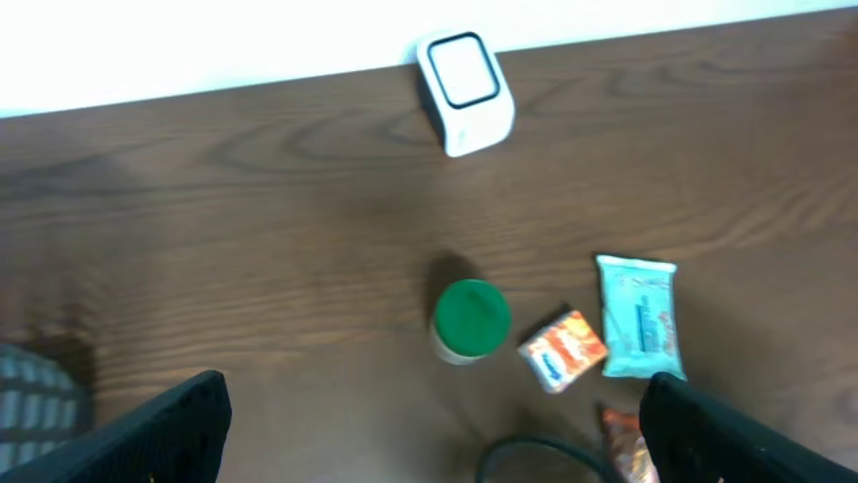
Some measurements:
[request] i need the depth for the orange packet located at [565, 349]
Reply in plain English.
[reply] Approximately 433 millimeters.
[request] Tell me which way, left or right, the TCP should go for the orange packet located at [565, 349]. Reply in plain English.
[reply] Right, as far as I can tell.
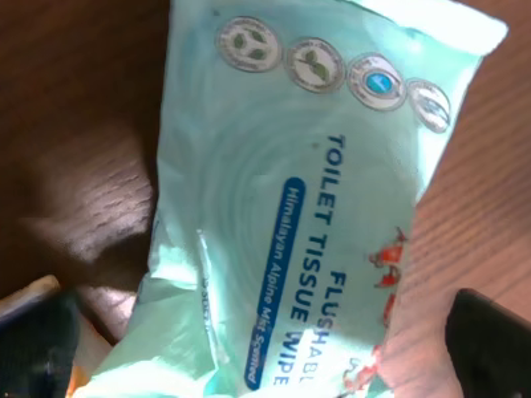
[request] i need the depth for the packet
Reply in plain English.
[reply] Approximately 93 millimeters.
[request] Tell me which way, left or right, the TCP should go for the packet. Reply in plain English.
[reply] Right, as far as I can tell.
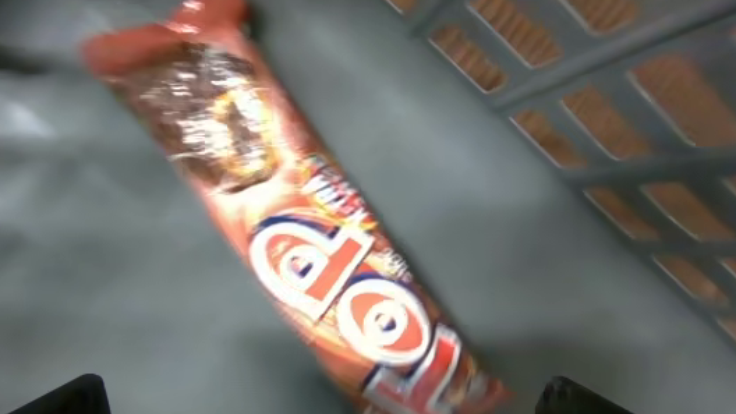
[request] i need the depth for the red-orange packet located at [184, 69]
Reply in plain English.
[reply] Approximately 134 millimeters.
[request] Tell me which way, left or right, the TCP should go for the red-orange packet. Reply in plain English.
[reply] Left, as far as I can tell.
